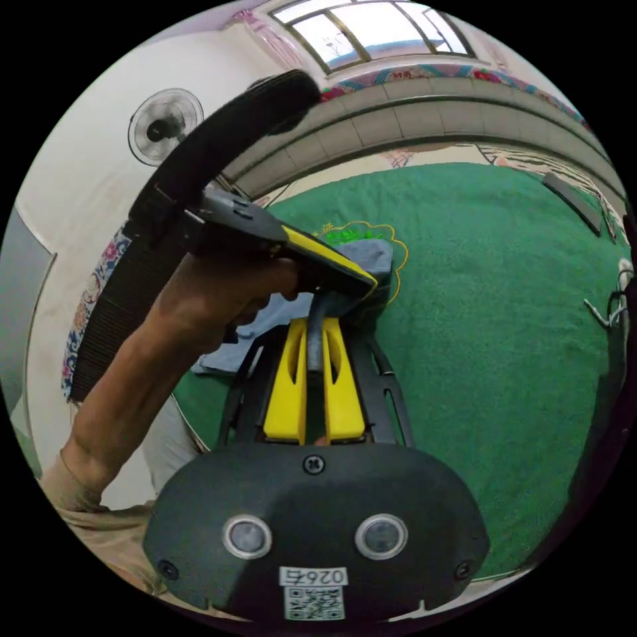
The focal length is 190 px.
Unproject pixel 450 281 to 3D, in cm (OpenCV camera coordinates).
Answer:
(23.6, -7.6, 28.6)

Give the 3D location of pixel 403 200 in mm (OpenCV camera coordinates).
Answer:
(229, -342, 423)

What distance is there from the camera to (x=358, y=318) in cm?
35.2

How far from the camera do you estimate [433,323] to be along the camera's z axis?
279 mm

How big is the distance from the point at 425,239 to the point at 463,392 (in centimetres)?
31.3

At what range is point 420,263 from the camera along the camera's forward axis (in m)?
0.33

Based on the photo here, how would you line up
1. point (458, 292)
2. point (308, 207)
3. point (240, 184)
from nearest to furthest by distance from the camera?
point (458, 292)
point (308, 207)
point (240, 184)

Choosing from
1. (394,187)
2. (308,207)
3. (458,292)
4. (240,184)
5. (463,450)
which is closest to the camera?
(463,450)

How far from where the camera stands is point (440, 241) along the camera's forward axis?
1.067 ft

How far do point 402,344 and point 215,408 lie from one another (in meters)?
0.48

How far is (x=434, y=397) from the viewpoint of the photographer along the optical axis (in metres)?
0.24

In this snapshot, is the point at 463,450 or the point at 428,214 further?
the point at 428,214

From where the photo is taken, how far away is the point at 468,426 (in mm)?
192

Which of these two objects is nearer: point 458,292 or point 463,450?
point 463,450

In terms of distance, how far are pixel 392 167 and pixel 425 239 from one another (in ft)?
1.54

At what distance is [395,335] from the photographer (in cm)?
30.6

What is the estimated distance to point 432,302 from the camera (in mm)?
292

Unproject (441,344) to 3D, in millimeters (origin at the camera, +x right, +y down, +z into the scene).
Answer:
(193, 32, 260)

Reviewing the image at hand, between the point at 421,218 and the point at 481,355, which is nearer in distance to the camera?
the point at 481,355

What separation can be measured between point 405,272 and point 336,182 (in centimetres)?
54.9

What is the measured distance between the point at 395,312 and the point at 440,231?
0.22m

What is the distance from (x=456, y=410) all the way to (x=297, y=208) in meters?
0.81

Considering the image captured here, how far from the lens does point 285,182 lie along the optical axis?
1410 millimetres
